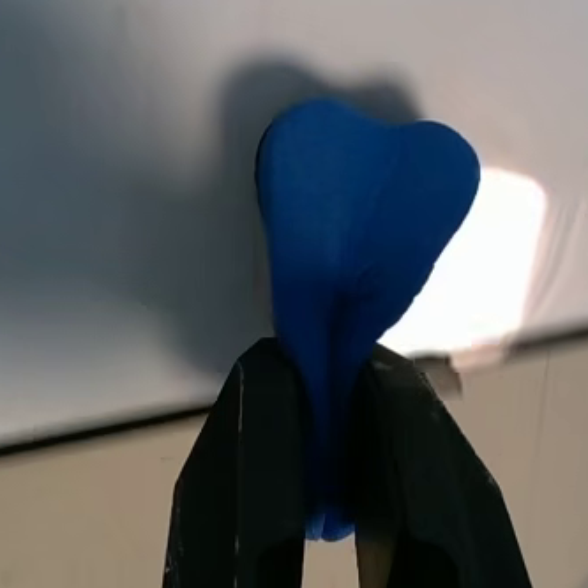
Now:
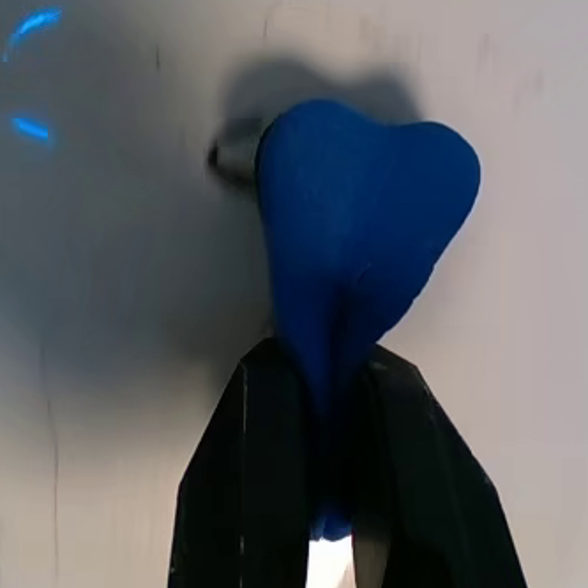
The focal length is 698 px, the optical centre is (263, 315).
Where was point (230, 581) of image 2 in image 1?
on the gripper
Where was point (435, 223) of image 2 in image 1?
on the gripper
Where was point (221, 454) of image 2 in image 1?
on the gripper
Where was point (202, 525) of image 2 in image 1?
on the gripper
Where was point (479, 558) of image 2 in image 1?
on the gripper
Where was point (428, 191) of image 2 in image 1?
on the gripper
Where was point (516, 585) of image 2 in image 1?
on the gripper
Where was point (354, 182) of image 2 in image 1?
moved
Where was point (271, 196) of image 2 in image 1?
on the gripper
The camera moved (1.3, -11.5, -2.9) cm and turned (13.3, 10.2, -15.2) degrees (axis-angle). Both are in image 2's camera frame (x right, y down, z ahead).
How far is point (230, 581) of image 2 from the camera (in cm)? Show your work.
Match in image 1: it moves with the camera, so can't triangulate
Estimated depth ≈ 7.0 cm
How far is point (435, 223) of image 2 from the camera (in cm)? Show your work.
Match in image 1: it moves with the camera, so can't triangulate
Estimated depth ≈ 10.8 cm
